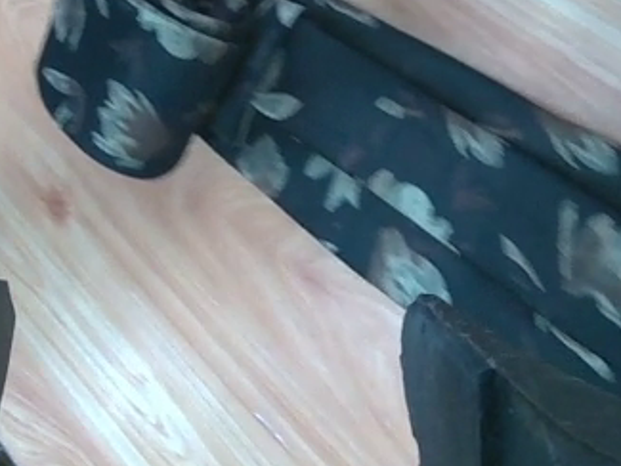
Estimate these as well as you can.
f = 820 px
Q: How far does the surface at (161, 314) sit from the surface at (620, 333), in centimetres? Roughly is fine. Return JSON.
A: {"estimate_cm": 17}
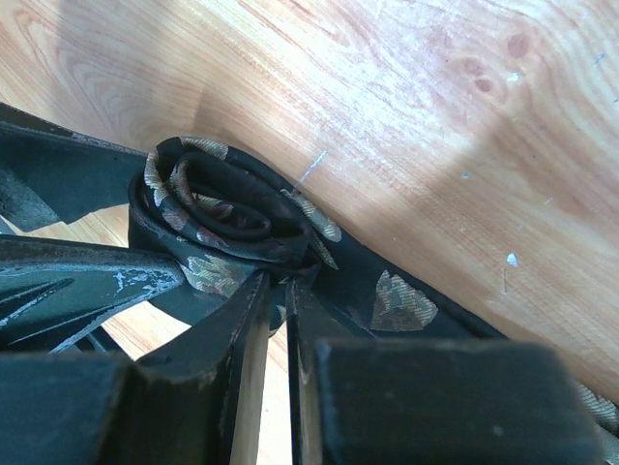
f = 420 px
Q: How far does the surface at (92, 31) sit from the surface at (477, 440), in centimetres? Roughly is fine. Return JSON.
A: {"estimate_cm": 20}
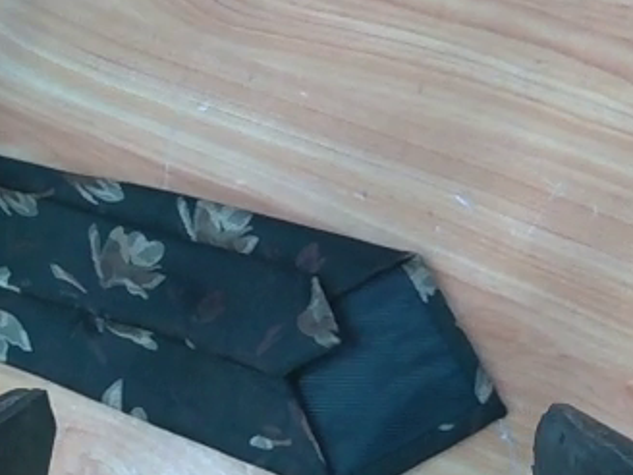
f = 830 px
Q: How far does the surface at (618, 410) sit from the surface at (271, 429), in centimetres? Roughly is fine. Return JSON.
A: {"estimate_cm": 11}
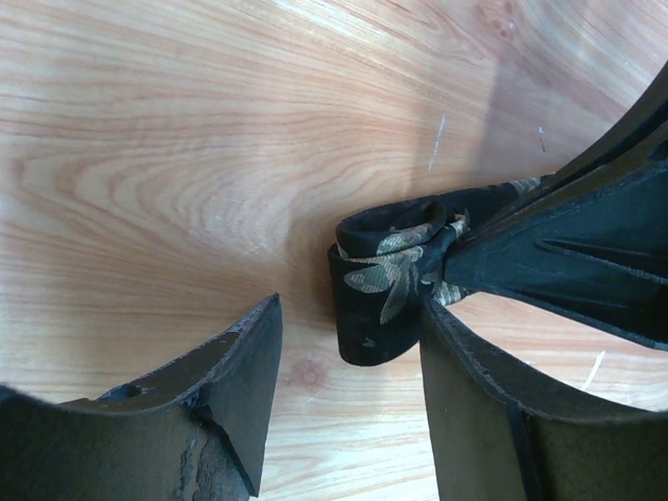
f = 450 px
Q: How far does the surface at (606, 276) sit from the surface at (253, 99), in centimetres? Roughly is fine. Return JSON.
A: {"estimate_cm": 13}
